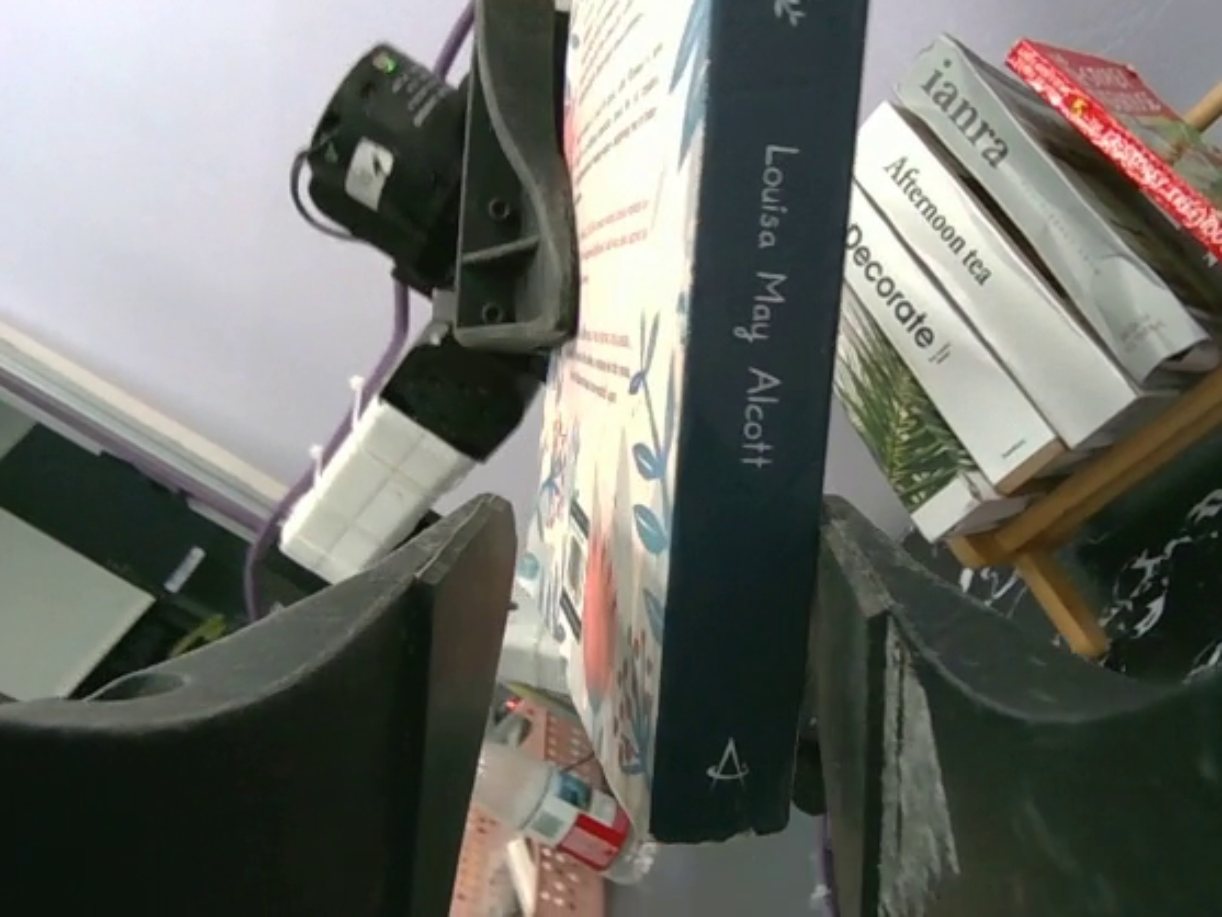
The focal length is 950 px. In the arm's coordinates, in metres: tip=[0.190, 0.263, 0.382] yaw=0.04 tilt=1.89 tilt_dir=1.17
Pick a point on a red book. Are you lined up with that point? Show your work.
Red book: pixel (1207, 194)
Where the gripper would land if lowered vertically: (651, 512)
Error right in the image ≈ 0.166 m
Error up in the image ≈ 0.331 m
Image right, in the arm's axes = (cos(yaw), sin(yaw)) = (cos(0.04), sin(0.04)) = (0.999, 0.040)
Image up, in the arm's axes = (-sin(yaw), cos(yaw)) = (-0.040, 0.999)
Move = error right * image right + error up * image up = 0.166 * (0.999, 0.040) + 0.331 * (-0.040, 0.999) = (0.153, 0.337) m
Goal = tip + move = (0.190, 0.263) + (0.153, 0.337) = (0.343, 0.600) m
Length of the move = sqrt(0.153^2 + 0.337^2) = 0.370 m
Lined up (within 0.02 m)? 0.370 >= 0.02, so no
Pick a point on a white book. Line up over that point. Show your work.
White book: pixel (992, 417)
Where the gripper would land if lowered vertically: (651, 512)
Error right in the image ≈ 0.017 m
Error up in the image ≈ 0.328 m
Image right, in the arm's axes = (cos(yaw), sin(yaw)) = (cos(0.04), sin(0.04)) = (0.999, 0.040)
Image up, in the arm's axes = (-sin(yaw), cos(yaw)) = (-0.040, 0.999)
Move = error right * image right + error up * image up = 0.017 * (0.999, 0.040) + 0.328 * (-0.040, 0.999) = (0.004, 0.328) m
Goal = tip + move = (0.190, 0.263) + (0.004, 0.328) = (0.194, 0.591) m
Length of the move = sqrt(0.004^2 + 0.328^2) = 0.328 m
Lined up before moving (within 0.02 m)? 0.328 >= 0.02, so no
